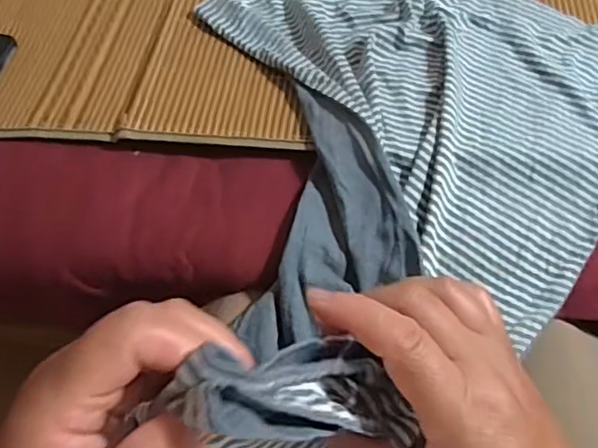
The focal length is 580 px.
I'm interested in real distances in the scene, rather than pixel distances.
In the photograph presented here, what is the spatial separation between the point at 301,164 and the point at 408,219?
0.11 metres

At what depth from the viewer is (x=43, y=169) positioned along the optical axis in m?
0.53

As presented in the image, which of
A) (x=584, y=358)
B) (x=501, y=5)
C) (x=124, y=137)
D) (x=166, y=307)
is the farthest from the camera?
(x=501, y=5)

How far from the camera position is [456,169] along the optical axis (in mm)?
487

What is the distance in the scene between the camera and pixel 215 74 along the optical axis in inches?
22.00

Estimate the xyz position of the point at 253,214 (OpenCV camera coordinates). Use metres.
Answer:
(-0.037, -0.011, 0.500)

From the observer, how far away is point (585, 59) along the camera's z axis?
1.739 ft

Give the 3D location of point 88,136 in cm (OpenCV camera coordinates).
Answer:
(-18.9, -8.2, 53.2)

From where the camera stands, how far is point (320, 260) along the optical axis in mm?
467

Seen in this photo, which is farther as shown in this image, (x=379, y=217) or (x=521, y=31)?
(x=521, y=31)

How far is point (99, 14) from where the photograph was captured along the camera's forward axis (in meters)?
0.60

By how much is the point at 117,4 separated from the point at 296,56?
21.2 cm

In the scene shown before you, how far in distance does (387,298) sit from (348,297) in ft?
0.08

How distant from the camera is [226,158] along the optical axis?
1.723ft

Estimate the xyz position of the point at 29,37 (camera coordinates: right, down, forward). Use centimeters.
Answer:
(-27.6, -19.4, 59.3)

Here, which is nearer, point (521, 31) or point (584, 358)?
point (584, 358)

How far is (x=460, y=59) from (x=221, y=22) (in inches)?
9.54

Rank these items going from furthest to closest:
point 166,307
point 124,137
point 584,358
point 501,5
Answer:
1. point 501,5
2. point 124,137
3. point 584,358
4. point 166,307

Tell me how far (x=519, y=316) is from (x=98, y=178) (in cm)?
36.9

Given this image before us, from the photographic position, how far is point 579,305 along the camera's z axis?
463 mm

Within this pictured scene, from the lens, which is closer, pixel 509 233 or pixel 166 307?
pixel 166 307

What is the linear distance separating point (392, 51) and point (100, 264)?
328 mm

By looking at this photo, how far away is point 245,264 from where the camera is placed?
490 millimetres
